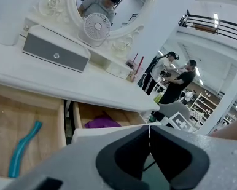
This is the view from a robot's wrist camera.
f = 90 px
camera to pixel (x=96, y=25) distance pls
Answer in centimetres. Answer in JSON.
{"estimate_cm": 43.1}
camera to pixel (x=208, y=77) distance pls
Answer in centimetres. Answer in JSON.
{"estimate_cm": 296.7}
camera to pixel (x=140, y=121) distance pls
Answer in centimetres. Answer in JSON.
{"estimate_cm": 47.6}
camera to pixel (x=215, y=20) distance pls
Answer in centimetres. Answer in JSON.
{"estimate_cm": 134.3}
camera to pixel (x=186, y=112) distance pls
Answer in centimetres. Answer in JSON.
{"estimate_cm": 96.3}
